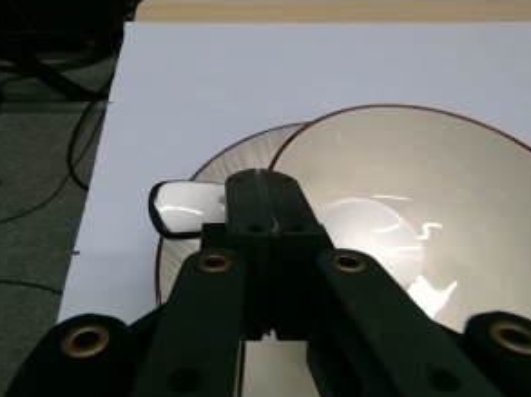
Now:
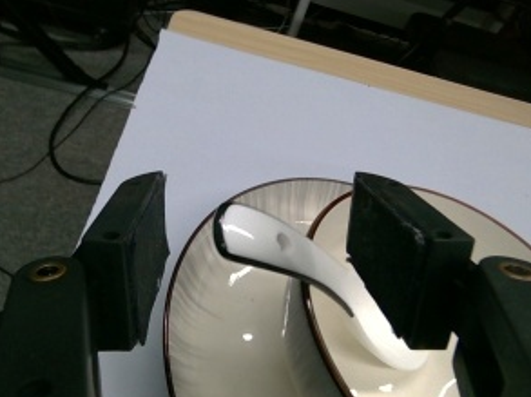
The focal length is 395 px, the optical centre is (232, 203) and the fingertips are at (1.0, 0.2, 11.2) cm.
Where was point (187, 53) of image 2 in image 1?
[157, 40]
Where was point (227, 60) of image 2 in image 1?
[195, 35]
